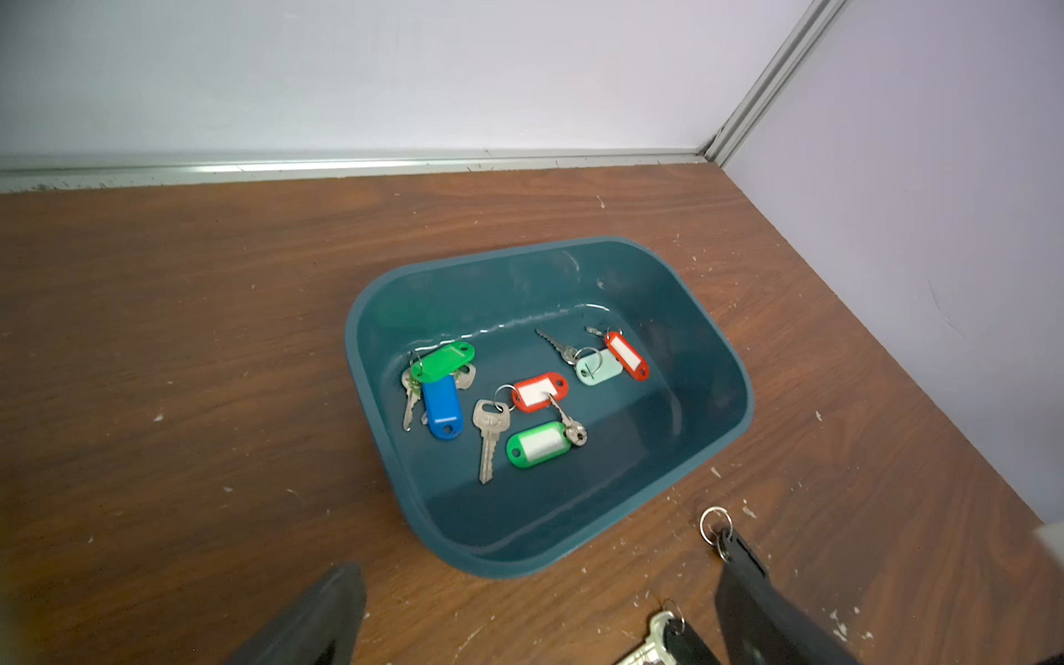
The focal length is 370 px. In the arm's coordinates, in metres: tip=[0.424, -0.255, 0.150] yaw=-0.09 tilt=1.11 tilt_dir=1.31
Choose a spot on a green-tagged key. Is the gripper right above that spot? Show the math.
Green-tagged key: at (449, 358)
Going straight down, the gripper lands at: (451, 608)
Gap right in the image ~ -0.021 m
Gap up in the image ~ 0.136 m
Image right, in the arm's axes = (cos(yaw), sin(yaw)) = (cos(-0.09), sin(-0.09)) = (0.996, -0.090)
Image up, in the arm's axes = (-sin(yaw), cos(yaw)) = (0.090, 0.996)
Move = gap right * image right + gap up * image up = -0.021 * (0.996, -0.090) + 0.136 * (0.090, 0.996) = (-0.009, 0.137) m
Goal = tip + move = (0.424, -0.255) + (-0.009, 0.137) = (0.415, -0.118) m
Distance to move = sqrt((-0.009)**2 + 0.137**2) = 0.137 m
Lined up (within 0.02 m)? 0.137 >= 0.02, so no
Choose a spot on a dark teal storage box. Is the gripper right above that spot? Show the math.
Dark teal storage box: at (504, 527)
Going straight down, the gripper lands at: (451, 608)
Gap right in the image ~ 0.027 m
Gap up in the image ~ 0.039 m
Image right, in the arm's axes = (cos(yaw), sin(yaw)) = (cos(-0.09), sin(-0.09)) = (0.996, -0.090)
Image up, in the arm's axes = (-sin(yaw), cos(yaw)) = (0.090, 0.996)
Move = gap right * image right + gap up * image up = 0.027 * (0.996, -0.090) + 0.039 * (0.090, 0.996) = (0.030, 0.036) m
Goal = tip + move = (0.424, -0.255) + (0.030, 0.036) = (0.454, -0.219) m
Distance to move = sqrt(0.030**2 + 0.036**2) = 0.047 m
Lined up (within 0.02 m)? 0.047 >= 0.02, so no
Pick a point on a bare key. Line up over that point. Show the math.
Bare key: at (493, 423)
Going straight down, the gripper lands at: (451, 608)
Gap right in the image ~ 0.015 m
Gap up in the image ~ 0.100 m
Image right, in the arm's axes = (cos(yaw), sin(yaw)) = (cos(-0.09), sin(-0.09)) = (0.996, -0.090)
Image up, in the arm's axes = (-sin(yaw), cos(yaw)) = (0.090, 0.996)
Move = gap right * image right + gap up * image up = 0.015 * (0.996, -0.090) + 0.100 * (0.090, 0.996) = (0.024, 0.098) m
Goal = tip + move = (0.424, -0.255) + (0.024, 0.098) = (0.448, -0.157) m
Distance to move = sqrt(0.024**2 + 0.098**2) = 0.101 m
Lined up already (within 0.02 m)? 0.101 >= 0.02, so no
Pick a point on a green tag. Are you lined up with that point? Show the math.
Green tag: at (537, 444)
Going straight down, the gripper lands at: (451, 608)
Gap right in the image ~ 0.045 m
Gap up in the image ~ 0.087 m
Image right, in the arm's axes = (cos(yaw), sin(yaw)) = (cos(-0.09), sin(-0.09)) = (0.996, -0.090)
Image up, in the arm's axes = (-sin(yaw), cos(yaw)) = (0.090, 0.996)
Move = gap right * image right + gap up * image up = 0.045 * (0.996, -0.090) + 0.087 * (0.090, 0.996) = (0.053, 0.083) m
Goal = tip + move = (0.424, -0.255) + (0.053, 0.083) = (0.477, -0.172) m
Distance to move = sqrt(0.053**2 + 0.083**2) = 0.098 m
Lined up (within 0.02 m)? 0.098 >= 0.02, so no
